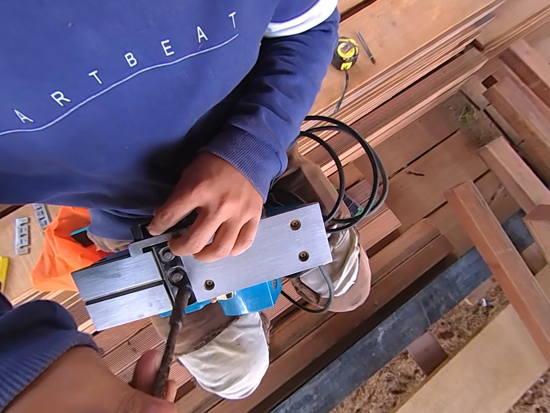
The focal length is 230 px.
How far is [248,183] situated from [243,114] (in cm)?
7.4

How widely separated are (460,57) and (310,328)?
112.7cm

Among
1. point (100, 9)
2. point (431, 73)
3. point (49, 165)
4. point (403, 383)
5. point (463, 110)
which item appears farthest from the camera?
point (463, 110)

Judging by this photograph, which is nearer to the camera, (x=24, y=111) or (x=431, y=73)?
(x=24, y=111)

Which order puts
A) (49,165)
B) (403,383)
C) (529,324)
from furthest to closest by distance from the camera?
1. (403,383)
2. (529,324)
3. (49,165)

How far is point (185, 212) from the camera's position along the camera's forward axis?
21.8 cm

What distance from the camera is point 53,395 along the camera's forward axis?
129 mm

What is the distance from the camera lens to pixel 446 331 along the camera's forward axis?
155.5cm

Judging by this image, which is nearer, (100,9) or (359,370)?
(100,9)

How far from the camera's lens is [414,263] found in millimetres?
804

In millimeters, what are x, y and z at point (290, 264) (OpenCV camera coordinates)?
(19, 68, 275)

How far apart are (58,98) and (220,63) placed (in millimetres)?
122

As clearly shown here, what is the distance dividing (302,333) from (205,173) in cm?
72.7

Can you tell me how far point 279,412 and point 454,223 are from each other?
86.5 centimetres

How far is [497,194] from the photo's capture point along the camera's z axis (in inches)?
35.66

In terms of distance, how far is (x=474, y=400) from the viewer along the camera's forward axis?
2.178ft

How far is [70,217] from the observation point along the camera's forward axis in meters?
0.51

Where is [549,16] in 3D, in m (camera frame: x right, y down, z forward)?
(1.242, -0.858, 1.056)

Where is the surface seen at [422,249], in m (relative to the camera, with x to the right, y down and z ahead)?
(0.517, 0.150, 0.820)

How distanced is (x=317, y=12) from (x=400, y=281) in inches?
30.95

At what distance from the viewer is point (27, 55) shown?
141mm

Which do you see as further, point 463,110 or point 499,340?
point 463,110

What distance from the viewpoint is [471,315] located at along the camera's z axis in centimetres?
155.5
